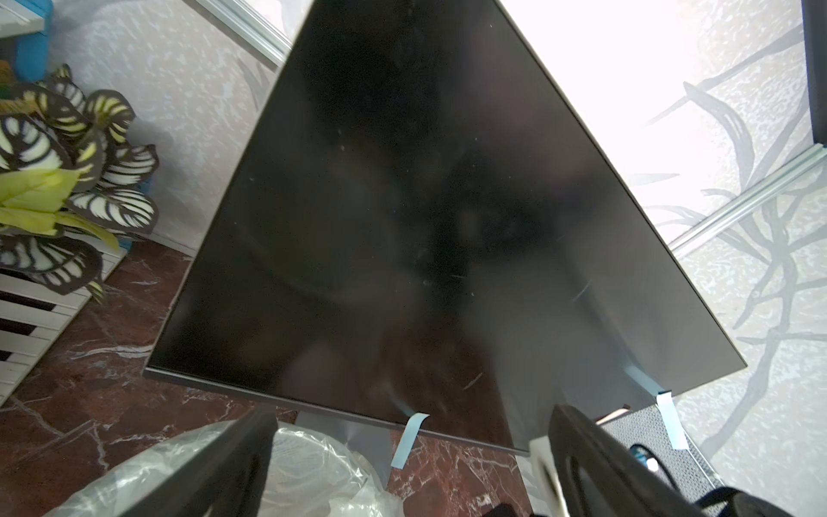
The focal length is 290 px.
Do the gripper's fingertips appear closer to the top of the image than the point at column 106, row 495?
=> yes
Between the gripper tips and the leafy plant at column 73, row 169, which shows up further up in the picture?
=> the leafy plant at column 73, row 169
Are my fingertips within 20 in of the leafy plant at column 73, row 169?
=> yes
